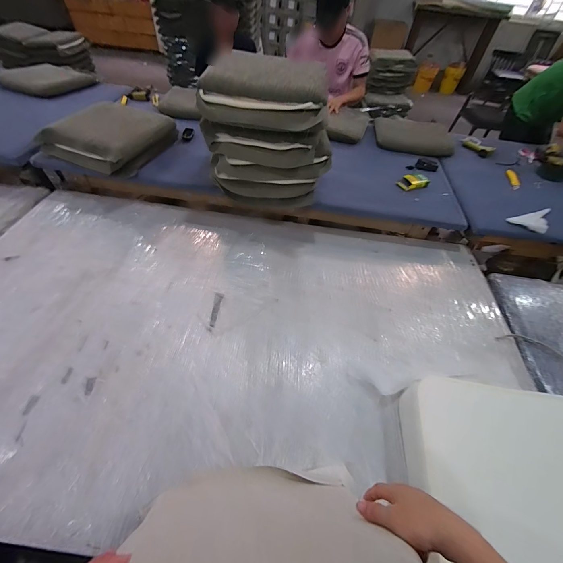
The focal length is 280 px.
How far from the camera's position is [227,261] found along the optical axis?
116.4 cm

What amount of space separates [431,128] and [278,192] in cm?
118.9

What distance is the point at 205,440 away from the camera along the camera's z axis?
0.747 m

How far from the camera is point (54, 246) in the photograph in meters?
1.142

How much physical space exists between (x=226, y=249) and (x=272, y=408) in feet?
2.200

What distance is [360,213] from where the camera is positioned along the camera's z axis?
1.414 meters

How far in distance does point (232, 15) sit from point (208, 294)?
1874 millimetres

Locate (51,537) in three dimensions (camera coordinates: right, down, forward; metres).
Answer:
(-0.492, 0.549, 0.606)

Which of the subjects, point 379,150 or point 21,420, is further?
point 379,150

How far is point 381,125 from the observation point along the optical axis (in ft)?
5.760

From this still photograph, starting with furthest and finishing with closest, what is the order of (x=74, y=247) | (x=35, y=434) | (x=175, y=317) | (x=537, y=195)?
(x=537, y=195)
(x=74, y=247)
(x=175, y=317)
(x=35, y=434)

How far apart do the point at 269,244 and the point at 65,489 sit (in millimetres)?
985

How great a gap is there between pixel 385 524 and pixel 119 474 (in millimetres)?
622

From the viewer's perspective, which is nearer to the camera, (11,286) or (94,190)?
(11,286)

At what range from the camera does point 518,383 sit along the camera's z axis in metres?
0.879

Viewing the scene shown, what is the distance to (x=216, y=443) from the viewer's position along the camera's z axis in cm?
74.3

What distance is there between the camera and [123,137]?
1.212 metres

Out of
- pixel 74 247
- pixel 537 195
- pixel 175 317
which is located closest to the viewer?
pixel 175 317

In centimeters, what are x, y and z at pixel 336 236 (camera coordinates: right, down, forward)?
(25.7, -21.0, 132.4)

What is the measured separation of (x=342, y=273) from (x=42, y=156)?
148.1 cm

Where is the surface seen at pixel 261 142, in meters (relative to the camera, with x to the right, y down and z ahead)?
(-0.071, -0.503, 1.022)

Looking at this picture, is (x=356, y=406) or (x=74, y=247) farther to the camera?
(x=74, y=247)

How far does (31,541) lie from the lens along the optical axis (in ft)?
1.970
